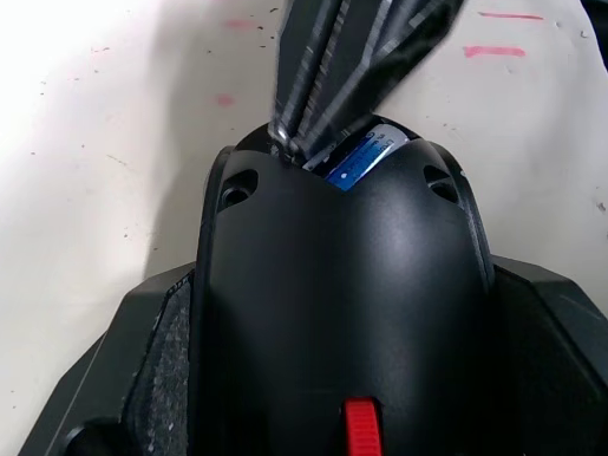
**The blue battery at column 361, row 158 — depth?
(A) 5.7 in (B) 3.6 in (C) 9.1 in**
(B)

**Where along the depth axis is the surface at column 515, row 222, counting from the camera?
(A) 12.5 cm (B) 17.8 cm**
(A)

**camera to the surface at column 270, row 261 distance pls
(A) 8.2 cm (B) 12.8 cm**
(A)

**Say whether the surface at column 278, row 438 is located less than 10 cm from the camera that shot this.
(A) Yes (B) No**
(A)

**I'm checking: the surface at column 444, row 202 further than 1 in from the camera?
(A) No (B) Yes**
(B)

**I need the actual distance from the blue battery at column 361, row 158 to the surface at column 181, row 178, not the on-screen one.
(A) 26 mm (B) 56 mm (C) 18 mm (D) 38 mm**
(B)

